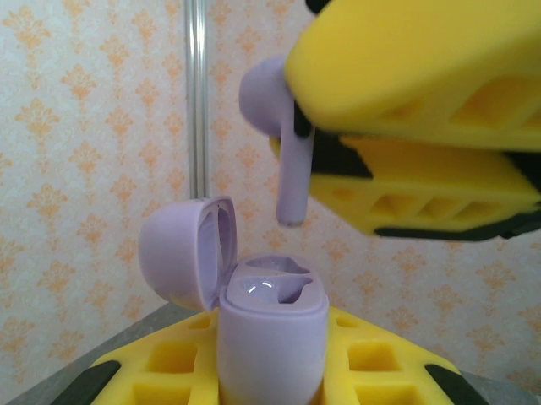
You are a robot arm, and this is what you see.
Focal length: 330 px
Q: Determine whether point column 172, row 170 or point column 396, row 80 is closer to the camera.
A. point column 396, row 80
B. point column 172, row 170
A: A
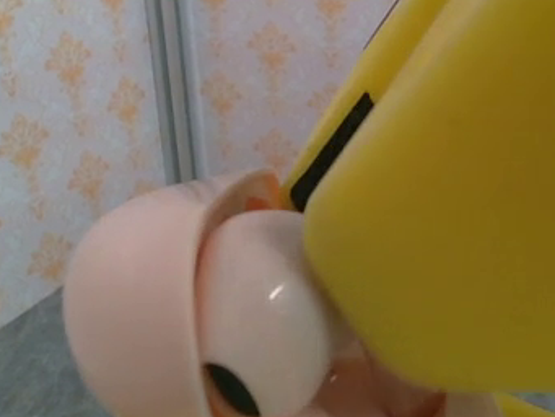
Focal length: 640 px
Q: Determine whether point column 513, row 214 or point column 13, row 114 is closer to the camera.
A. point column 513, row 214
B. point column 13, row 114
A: A
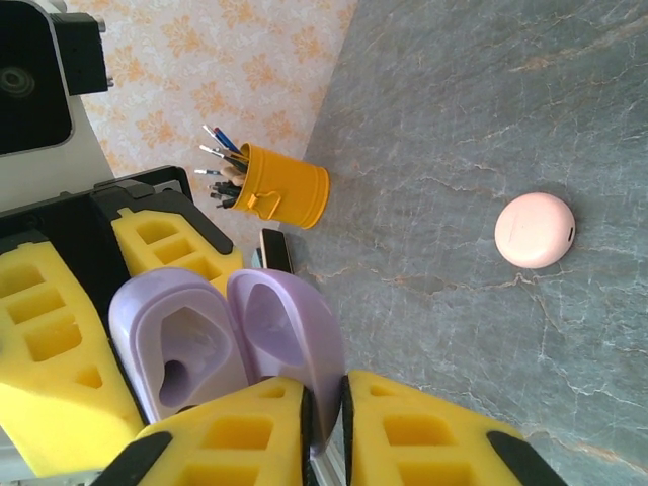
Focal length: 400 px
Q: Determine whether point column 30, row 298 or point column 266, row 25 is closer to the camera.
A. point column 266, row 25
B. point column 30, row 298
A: B
